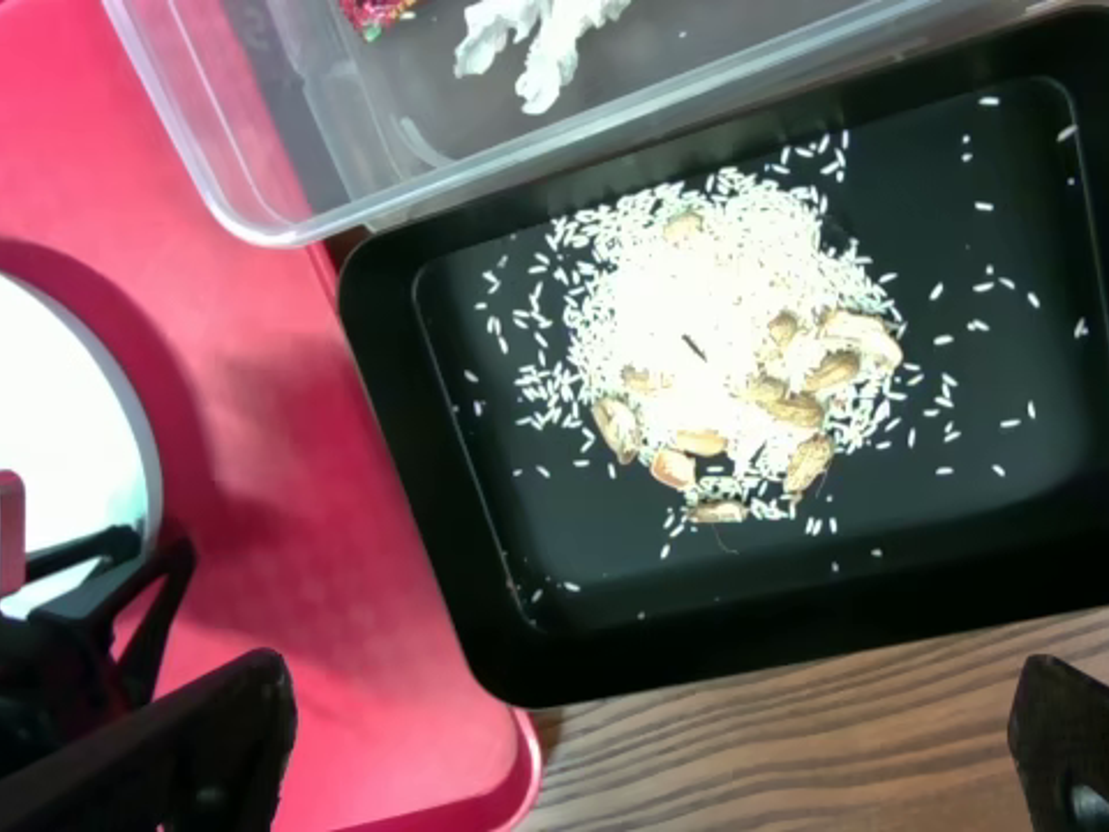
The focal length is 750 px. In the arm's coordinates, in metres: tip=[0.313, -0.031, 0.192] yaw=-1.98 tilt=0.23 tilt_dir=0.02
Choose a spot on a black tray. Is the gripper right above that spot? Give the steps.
Black tray: pixel (1091, 530)
Where the gripper would land: (705, 398)
Error right in the image ≈ 0.146 m
Error up in the image ≈ -0.047 m
Image right, in the arm's axes = (cos(yaw), sin(yaw)) = (cos(-1.98), sin(-1.98)) = (-0.398, -0.917)
Image up, in the arm's axes = (-sin(yaw), cos(yaw)) = (0.917, -0.398)
Move = error right · image right + error up · image up = 0.146 · (-0.398, -0.917) + (-0.047) · (0.917, -0.398) = (-0.101, -0.115) m
Goal = tip + move = (0.313, -0.031) + (-0.101, -0.115) = (0.212, -0.146) m
Length of the move = √((-0.101)² + (-0.115)²) = 0.153 m
Lined up (within 0.02 m)? 0.153 ≥ 0.02, so no
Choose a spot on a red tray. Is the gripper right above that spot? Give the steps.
Red tray: pixel (61, 197)
Where the gripper would land: (705, 398)
Error right in the image ≈ -0.265 m
Error up in the image ≈ 0.075 m
Image right, in the arm's axes = (cos(yaw), sin(yaw)) = (cos(-1.98), sin(-1.98)) = (-0.398, -0.917)
Image up, in the arm's axes = (-sin(yaw), cos(yaw)) = (0.917, -0.398)
Move = error right · image right + error up · image up = -0.265 · (-0.398, -0.917) + 0.075 · (0.917, -0.398) = (0.174, 0.213) m
Goal = tip + move = (0.313, -0.031) + (0.174, 0.213) = (0.487, 0.182) m
Length of the move = √(0.174² + 0.213²) = 0.275 m
Lined up (within 0.02 m)? 0.275 ≥ 0.02, so no
